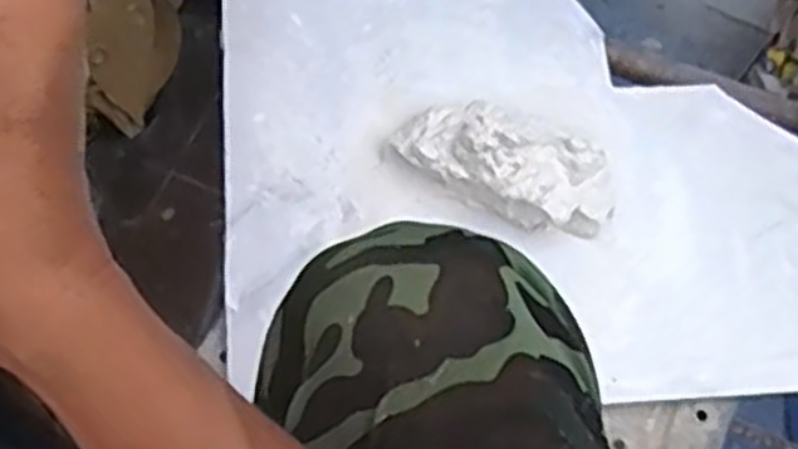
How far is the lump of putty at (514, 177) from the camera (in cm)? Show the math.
Endpoints: (401, 124), (610, 217)
Actual size ~ 19.2 cm
Size in the image = sqrt((610 - 401)**2 + (217 - 124)**2) = 229 px
Focal length ~ 960 px
Depth = focal length * actual size / size in the image = 960 * 19.2 / 229 = 80.5 cm
